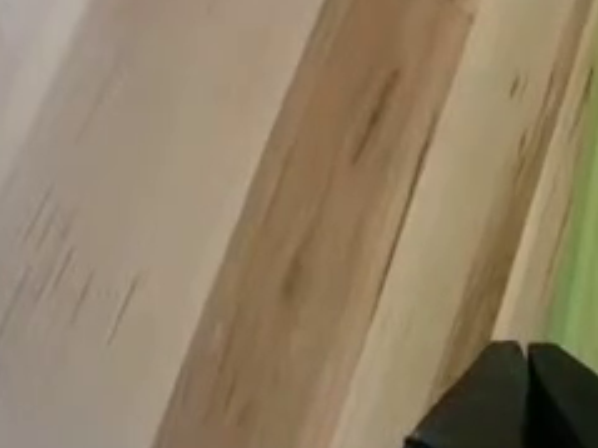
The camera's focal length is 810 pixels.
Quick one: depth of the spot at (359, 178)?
Around 0.194 m.
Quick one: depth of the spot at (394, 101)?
Around 0.198 m.
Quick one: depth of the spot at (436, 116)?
Around 0.206 m.
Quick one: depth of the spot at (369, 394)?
Around 0.200 m.
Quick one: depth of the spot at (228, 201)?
Around 0.175 m.
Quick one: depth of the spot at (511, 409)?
Around 0.079 m.
